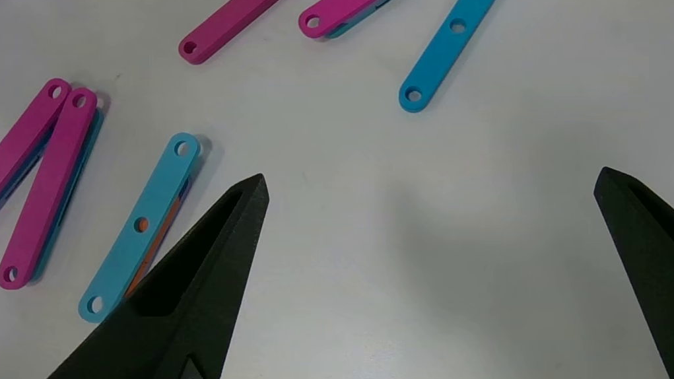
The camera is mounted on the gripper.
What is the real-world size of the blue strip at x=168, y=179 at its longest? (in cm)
roughly 11.8 cm
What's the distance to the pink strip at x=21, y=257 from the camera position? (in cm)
roughly 25.2 cm
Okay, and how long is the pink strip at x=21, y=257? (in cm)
roughly 12.8 cm
